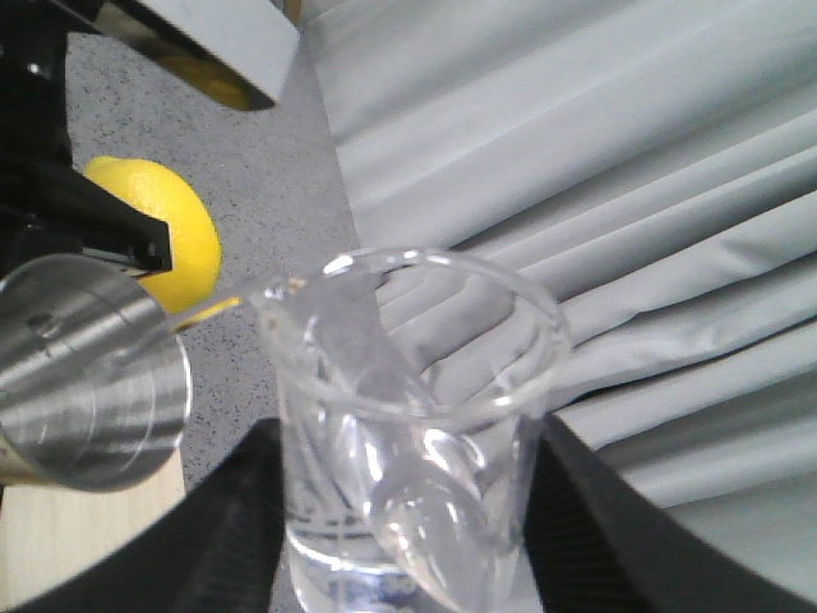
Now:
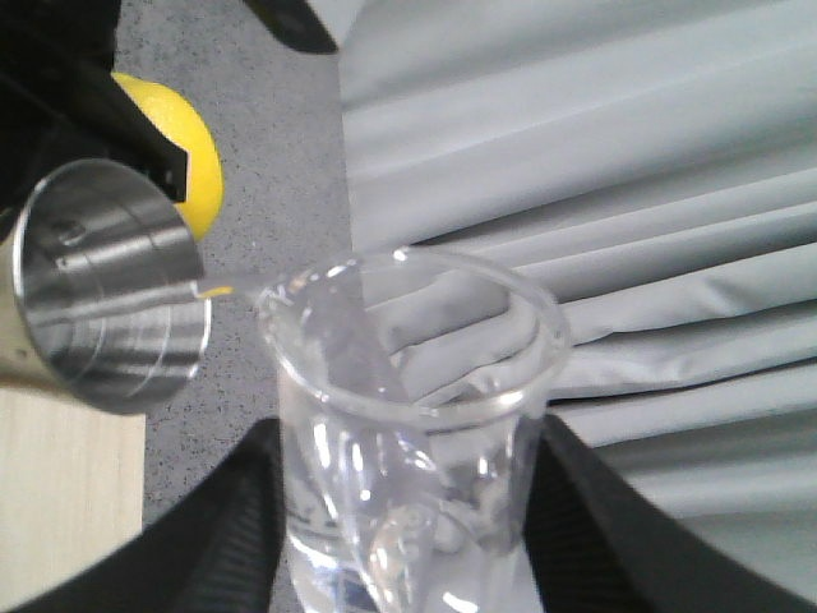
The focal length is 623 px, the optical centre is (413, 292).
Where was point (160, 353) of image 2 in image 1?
[148, 425]
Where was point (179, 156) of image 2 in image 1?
[159, 228]
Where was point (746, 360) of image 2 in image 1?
[780, 317]
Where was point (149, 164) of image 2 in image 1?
[131, 240]
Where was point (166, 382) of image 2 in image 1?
[153, 455]
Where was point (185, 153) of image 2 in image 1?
[165, 224]
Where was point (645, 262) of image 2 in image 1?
[658, 236]
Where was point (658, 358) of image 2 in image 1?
[688, 331]
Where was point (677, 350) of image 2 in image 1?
[708, 319]
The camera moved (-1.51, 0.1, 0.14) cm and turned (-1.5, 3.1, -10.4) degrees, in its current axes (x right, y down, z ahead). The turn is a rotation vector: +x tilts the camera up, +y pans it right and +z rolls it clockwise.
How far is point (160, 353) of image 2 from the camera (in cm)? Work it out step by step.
Match in image 1: (148, 425)
Lens distortion: small
Without the rotation = (148, 425) rotated by (1.5, -3.1, 10.4) degrees = (90, 357)
Parallax in x = 90 - 160 = -70 px
Pixels from centre = 90 - 413 = -323 px
Depth = (focal length * move right - pixels from centre * move ahead) / parallax = (623 * (-1.51) - (-323) * 0.14) / (-70) = (-940.73 - (-45.22)) / (-70) = -895.51 / (-70) = 12.8 cm
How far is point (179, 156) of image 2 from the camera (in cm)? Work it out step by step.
Match in image 1: (159, 228)
Lens distortion: small
Without the rotation = (159, 228) rotated by (1.5, -3.1, 10.4) degrees = (136, 161)
Parallax in x = 136 - 179 = -43 px
Pixels from centre = 136 - 413 = -277 px
Depth = (focal length * move right - pixels from centre * move ahead) / parallax = (623 * (-1.51) - (-277) * 0.14) / (-43) = (-940.73 - (-38.78)) / (-43) = -901.95 / (-43) = 21.0 cm
